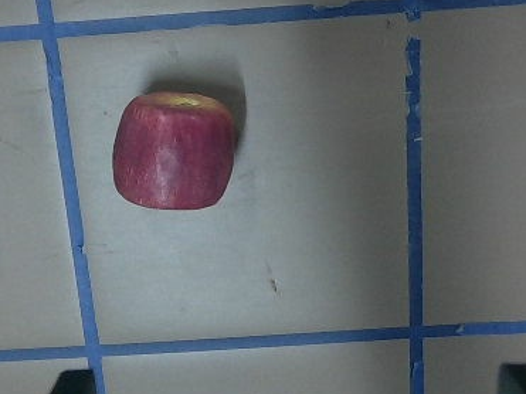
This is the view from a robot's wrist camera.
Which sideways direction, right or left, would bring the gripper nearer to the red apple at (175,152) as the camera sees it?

left

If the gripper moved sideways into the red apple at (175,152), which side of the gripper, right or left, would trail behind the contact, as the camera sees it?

right

